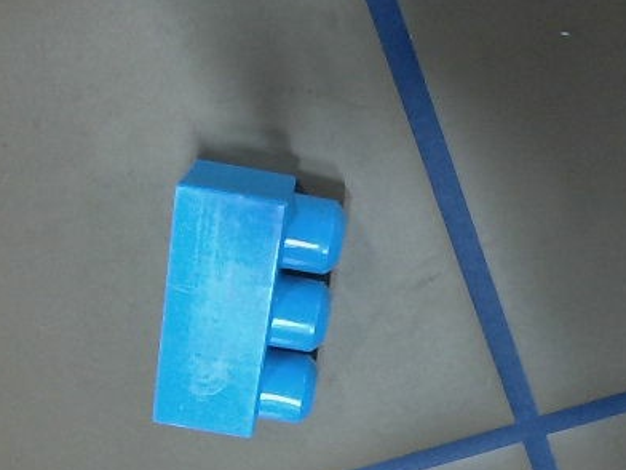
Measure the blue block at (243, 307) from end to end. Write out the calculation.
Physical span ≈ 8.7 cm
Opposite edges: (222, 431), (267, 171)
Span in pixels = √((267 − 222)² + (431 − 171)²) = 264 px
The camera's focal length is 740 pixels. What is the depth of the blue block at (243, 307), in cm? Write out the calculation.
Depth = focal length × physical span ÷ span in pixels = 740 × 8.7 ÷ 264 = 24.4 cm
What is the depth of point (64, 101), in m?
0.241
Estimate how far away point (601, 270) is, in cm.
25.8
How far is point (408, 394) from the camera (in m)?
0.277
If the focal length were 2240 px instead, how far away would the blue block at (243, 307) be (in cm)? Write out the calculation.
Depth = focal length × physical span ÷ span in pixels = 2240 × 8.7 ÷ 264 = 73.8 cm
